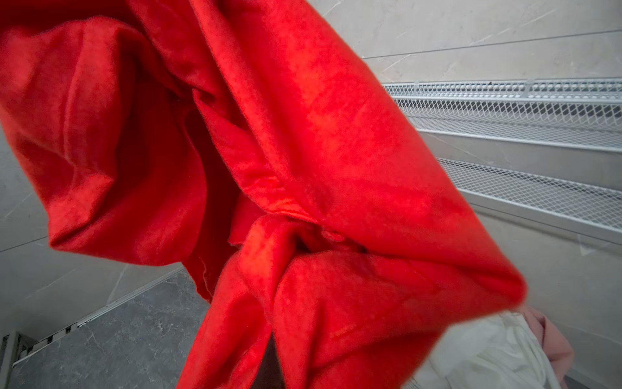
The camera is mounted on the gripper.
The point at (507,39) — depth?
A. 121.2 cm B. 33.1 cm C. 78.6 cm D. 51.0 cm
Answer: B
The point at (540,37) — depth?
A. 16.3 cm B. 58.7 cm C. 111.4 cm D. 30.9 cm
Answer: D
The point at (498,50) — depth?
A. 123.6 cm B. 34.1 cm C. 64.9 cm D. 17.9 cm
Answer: B
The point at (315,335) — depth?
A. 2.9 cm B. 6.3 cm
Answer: B
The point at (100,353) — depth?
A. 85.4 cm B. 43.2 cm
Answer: B
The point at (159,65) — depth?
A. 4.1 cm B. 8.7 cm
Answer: B
